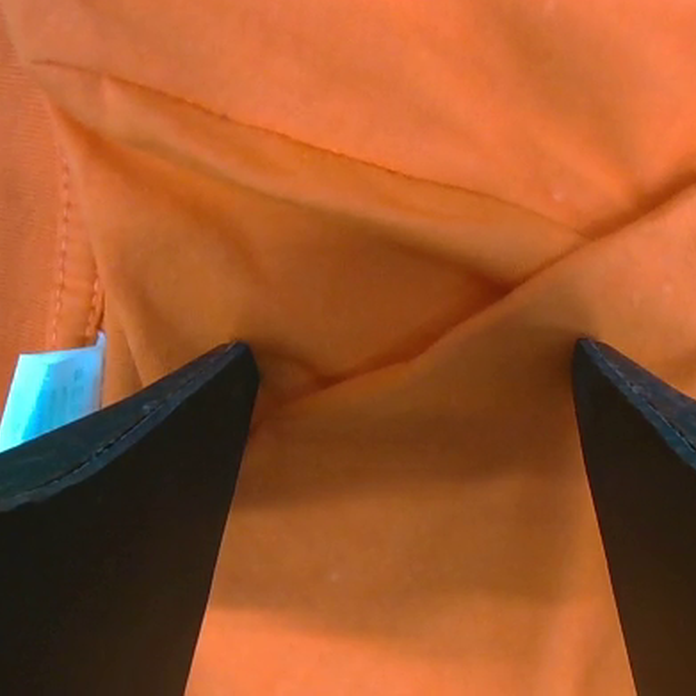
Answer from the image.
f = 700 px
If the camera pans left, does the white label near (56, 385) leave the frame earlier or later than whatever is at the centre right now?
later

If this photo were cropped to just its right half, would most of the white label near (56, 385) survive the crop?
no

